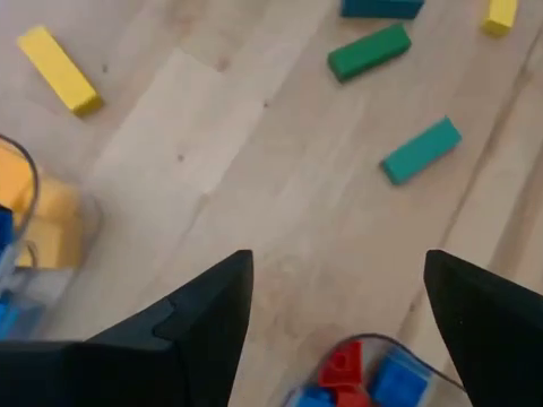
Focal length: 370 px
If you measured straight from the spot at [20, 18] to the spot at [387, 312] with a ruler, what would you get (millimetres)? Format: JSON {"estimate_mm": 393}
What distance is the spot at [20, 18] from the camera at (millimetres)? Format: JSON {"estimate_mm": 326}
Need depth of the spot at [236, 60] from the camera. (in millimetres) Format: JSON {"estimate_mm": 326}
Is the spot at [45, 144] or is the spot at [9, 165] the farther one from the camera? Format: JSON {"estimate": "spot at [45, 144]"}
